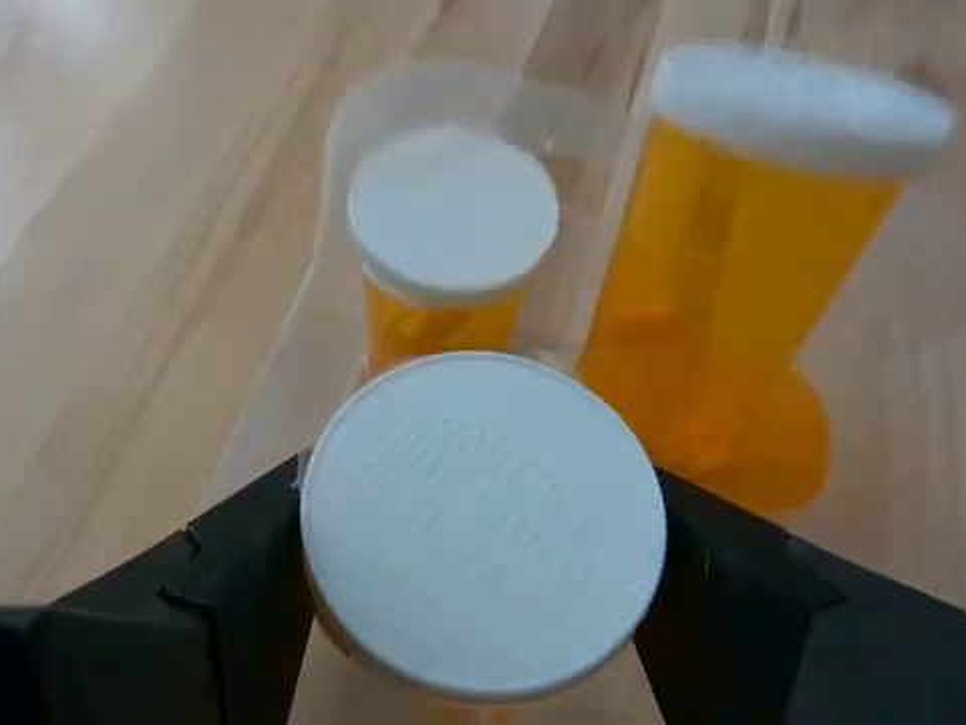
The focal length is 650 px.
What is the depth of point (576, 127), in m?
0.248
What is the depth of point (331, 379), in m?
0.199
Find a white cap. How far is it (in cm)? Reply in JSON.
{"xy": [484, 514], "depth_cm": 8.0}
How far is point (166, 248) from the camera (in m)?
0.216
